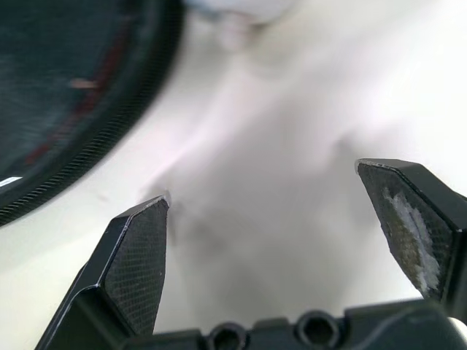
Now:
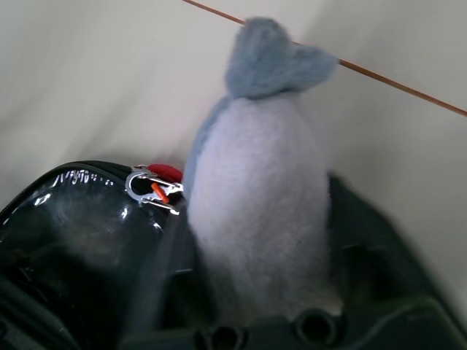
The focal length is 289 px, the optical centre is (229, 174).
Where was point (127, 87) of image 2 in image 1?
out of view
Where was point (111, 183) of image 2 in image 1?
out of view
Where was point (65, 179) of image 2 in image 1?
out of view
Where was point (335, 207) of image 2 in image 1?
on the gripper
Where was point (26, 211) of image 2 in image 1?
out of view
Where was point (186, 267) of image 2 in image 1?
on the gripper
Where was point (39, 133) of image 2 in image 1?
out of view
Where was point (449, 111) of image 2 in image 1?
out of view
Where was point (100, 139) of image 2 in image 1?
out of view
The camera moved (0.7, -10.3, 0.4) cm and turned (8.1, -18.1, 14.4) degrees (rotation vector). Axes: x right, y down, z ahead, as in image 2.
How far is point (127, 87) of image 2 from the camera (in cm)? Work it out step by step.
In image 1: out of view, so can't triangulate
Estimated depth ~ 19.2 cm
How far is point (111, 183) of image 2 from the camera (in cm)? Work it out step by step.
In image 1: out of view, so can't triangulate
Estimated depth ~ 15.0 cm
